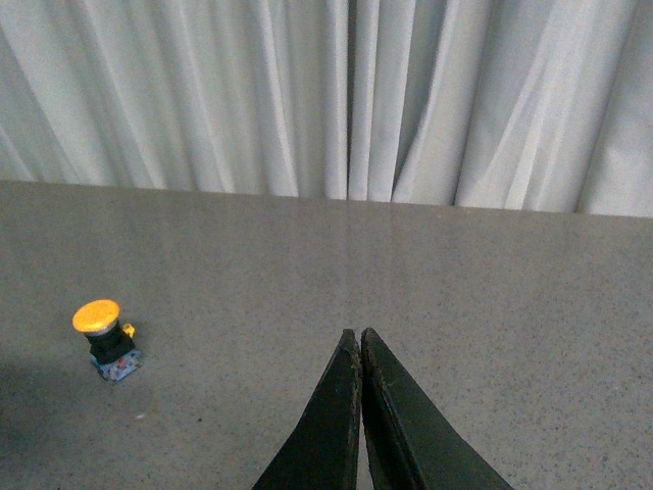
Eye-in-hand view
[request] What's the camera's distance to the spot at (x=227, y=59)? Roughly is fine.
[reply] 62 centimeters
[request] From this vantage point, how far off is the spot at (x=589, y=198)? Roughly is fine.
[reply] 61 centimeters
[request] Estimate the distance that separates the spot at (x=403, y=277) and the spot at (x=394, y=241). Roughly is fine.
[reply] 9 centimeters
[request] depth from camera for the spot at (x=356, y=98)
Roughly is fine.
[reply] 58 centimeters
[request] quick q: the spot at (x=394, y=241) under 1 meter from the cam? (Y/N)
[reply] Y
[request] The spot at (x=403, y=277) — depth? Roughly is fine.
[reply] 50 centimeters
